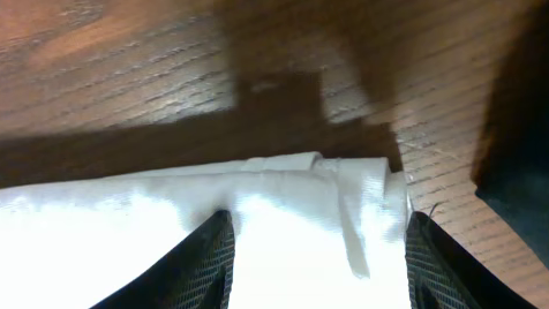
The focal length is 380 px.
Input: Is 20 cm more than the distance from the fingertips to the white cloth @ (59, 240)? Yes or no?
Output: yes
